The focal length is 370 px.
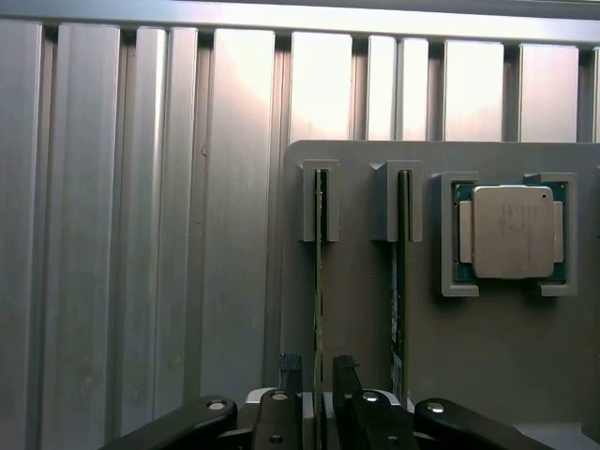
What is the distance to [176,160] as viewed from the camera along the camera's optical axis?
0.615ft

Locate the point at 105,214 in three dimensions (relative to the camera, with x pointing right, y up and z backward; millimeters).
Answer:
(-98, 8, -186)

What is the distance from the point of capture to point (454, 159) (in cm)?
18.3

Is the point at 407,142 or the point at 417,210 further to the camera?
the point at 407,142

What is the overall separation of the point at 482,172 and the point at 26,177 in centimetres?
22.9

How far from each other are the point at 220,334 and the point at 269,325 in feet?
0.08

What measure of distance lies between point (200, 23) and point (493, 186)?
170 millimetres

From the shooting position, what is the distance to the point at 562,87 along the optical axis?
19.2 cm

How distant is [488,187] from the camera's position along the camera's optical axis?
6.63 inches

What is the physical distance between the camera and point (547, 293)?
171 mm

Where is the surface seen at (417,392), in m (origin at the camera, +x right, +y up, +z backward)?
(0.058, -0.080, -0.179)

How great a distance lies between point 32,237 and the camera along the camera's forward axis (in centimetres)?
18.5

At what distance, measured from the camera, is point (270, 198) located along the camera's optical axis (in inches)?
7.37

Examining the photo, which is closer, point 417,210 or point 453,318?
point 417,210

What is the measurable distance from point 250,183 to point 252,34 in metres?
0.08

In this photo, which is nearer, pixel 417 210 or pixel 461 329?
pixel 417 210

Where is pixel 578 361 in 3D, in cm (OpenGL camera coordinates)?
(14.0, -6.6, -18.2)

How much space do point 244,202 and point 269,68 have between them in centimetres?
7.0

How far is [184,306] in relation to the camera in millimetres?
186

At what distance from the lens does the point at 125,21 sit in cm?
18.7

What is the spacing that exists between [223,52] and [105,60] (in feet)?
0.20
